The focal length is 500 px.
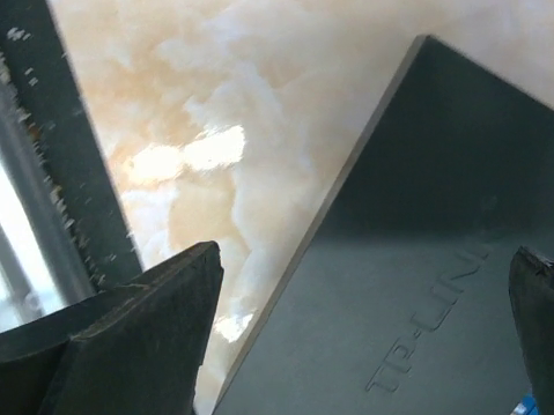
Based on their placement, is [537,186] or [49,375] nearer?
[49,375]

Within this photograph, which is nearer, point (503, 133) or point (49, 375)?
point (49, 375)

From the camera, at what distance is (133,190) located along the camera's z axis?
0.647 ft

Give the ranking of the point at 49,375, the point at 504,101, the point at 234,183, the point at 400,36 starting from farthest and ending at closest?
the point at 234,183 → the point at 400,36 → the point at 504,101 → the point at 49,375

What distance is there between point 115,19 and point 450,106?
0.383ft

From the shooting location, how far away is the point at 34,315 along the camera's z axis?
219 mm

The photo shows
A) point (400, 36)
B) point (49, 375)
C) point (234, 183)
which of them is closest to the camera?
point (49, 375)

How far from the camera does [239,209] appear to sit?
19.4cm

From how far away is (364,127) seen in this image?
17.7 centimetres

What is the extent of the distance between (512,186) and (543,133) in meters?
0.019

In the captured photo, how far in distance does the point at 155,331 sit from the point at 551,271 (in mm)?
91

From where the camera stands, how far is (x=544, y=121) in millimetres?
142

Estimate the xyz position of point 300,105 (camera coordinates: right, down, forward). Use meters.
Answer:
(0.009, -0.036, 0.178)

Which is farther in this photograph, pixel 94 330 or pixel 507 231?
pixel 507 231

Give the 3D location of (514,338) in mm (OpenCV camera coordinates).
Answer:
(84, 47, 167)

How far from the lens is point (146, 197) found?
0.647 ft

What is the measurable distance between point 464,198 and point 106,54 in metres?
0.131

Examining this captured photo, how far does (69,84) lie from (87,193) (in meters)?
0.042

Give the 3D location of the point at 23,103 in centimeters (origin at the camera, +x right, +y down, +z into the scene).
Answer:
(-9.3, -3.9, 20.1)

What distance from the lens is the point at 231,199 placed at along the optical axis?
19.3 cm

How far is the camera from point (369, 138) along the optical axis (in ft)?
0.500

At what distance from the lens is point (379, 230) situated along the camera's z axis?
0.161 meters
